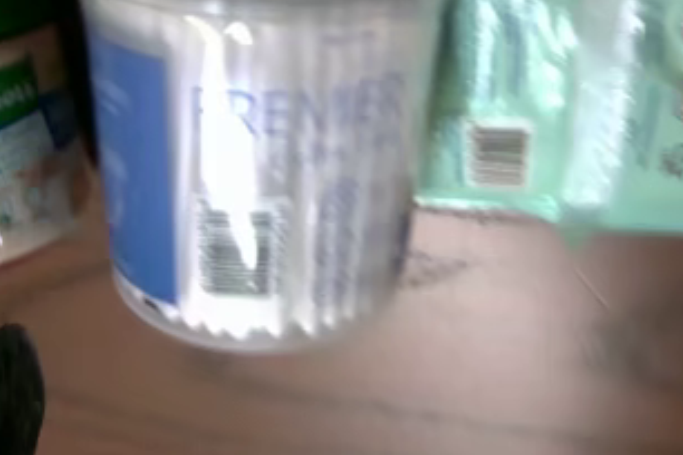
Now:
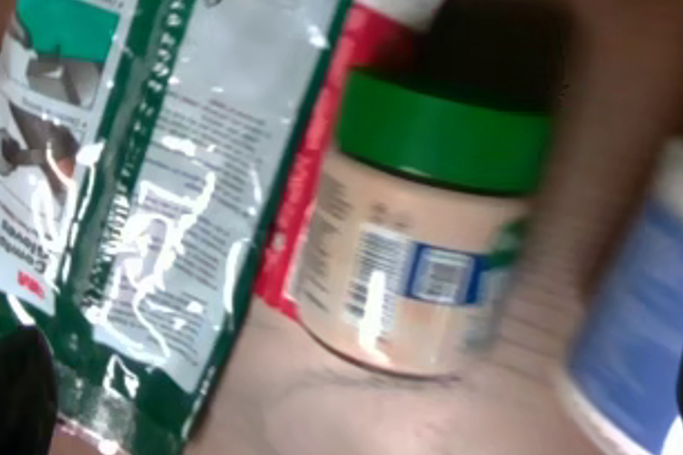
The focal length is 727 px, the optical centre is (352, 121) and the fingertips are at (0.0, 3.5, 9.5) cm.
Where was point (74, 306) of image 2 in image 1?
out of view
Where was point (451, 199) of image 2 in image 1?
out of view
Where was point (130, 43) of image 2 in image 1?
out of view
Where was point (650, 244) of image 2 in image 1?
[92, 55]
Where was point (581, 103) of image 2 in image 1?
out of view
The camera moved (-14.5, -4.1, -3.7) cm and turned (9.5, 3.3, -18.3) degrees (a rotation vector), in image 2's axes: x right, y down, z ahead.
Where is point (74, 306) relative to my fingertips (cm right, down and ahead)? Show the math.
Match in image 1: out of view, so can't triangulate
Depth: about 29.5 cm
Right of the camera: about -11.4 cm
Down from the camera: about 7.6 cm
From the fingertips = (right, down, depth) - fingertips = (-11.4, 7.6, 29.5) - (0.0, 3.5, 9.5) = (-11.4, 4.1, 20.0) cm
Between the fingers? no
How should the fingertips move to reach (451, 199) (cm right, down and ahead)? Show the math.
Match in image 1: out of view, so can't triangulate
Depth: about 20.2 cm
Right of the camera = (x - centre x) * depth / focal length = (451 - 352) * 20.2 / 727 = 2.8 cm
Down from the camera = (y - centre y) * depth / focal length = (199 - 121) * 20.2 / 727 = 2.2 cm
From the fingertips = (right, down, depth) - fingertips = (2.8, 2.2, 20.2) - (0.0, 3.5, 9.5) = (2.8, -1.3, 10.7) cm
Between the fingers? no
